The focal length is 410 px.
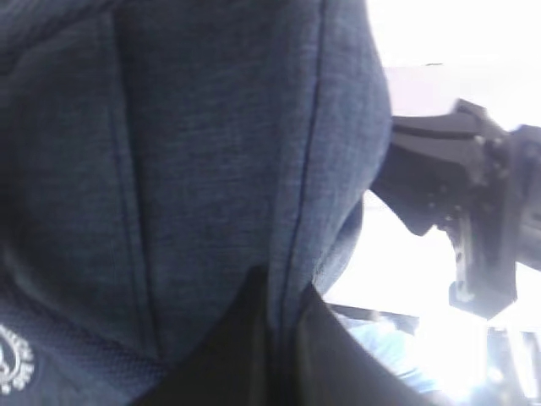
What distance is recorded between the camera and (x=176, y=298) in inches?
4.87

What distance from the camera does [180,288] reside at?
0.123 metres
